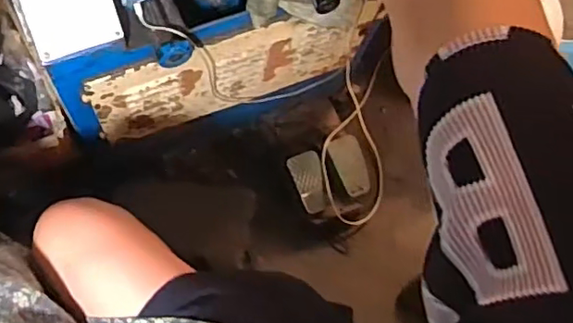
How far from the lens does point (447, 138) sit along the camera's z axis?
29.1 centimetres

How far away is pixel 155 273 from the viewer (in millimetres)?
614

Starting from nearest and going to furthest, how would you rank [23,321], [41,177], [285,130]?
1. [23,321]
2. [41,177]
3. [285,130]

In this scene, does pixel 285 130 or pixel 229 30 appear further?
pixel 285 130

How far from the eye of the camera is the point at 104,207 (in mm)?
652

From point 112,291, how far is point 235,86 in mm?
630

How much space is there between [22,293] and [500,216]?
47.2 centimetres

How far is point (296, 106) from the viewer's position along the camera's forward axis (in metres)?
1.489

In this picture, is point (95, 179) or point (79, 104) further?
point (95, 179)

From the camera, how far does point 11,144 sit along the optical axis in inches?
42.69

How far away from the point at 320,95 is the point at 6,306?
1085 mm

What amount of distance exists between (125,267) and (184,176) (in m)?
0.901

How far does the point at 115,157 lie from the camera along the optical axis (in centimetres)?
149.6

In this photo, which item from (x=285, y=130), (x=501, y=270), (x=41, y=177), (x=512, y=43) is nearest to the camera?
(x=501, y=270)

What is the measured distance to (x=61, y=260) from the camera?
2.019 feet

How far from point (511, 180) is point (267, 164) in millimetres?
1177

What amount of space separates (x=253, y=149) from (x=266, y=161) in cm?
4.8

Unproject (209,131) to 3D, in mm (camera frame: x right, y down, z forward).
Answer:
(-199, -76, 1476)

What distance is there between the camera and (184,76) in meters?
1.034

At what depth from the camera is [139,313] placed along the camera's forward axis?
1.931 feet

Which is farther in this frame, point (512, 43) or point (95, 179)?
point (95, 179)

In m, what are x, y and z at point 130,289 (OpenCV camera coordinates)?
(-0.162, 0.131, 0.600)

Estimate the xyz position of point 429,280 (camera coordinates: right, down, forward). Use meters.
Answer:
(0.063, 0.053, 0.280)
